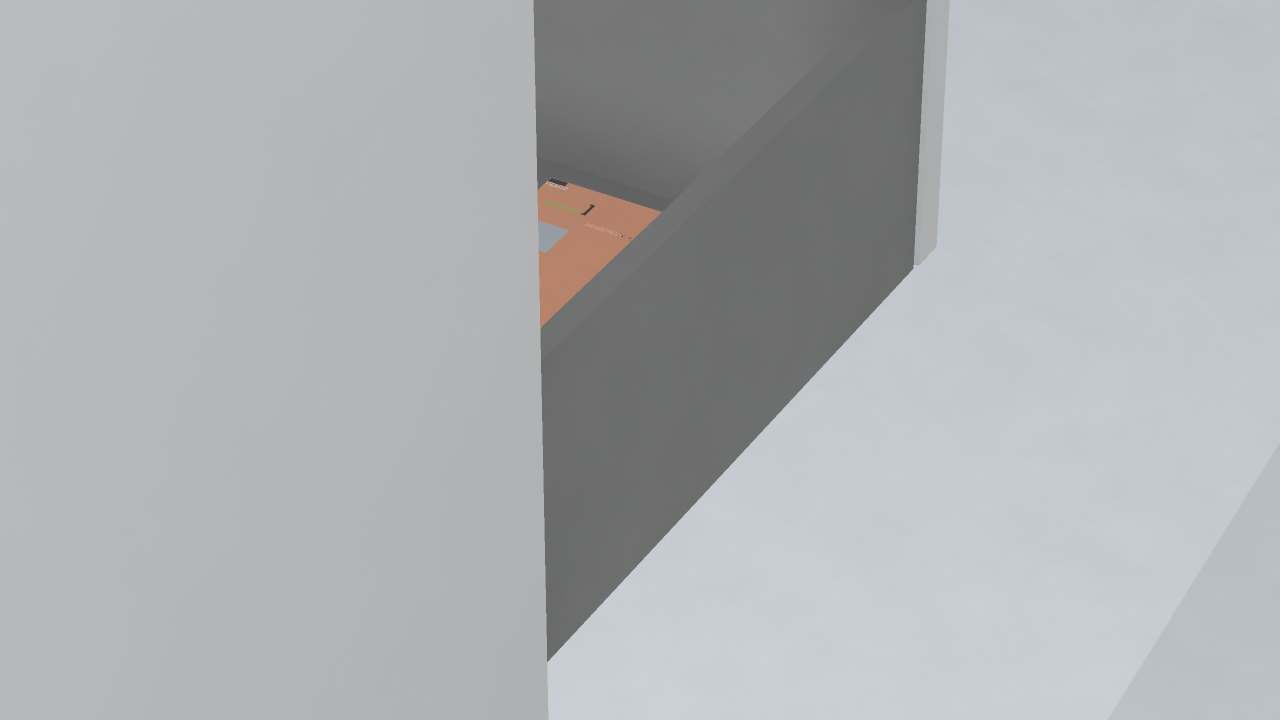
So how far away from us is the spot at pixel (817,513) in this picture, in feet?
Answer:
Estimated at 9.9ft.
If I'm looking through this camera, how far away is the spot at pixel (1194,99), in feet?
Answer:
That's 11.6ft.
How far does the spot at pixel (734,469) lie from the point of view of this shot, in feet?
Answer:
That's 10.0ft.
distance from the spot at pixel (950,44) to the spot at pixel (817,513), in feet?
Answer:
Straight line: 2.4ft.
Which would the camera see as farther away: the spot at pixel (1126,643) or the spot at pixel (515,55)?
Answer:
The spot at pixel (1126,643) is deeper.
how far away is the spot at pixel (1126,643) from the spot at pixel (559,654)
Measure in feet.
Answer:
About 1.4ft apart.
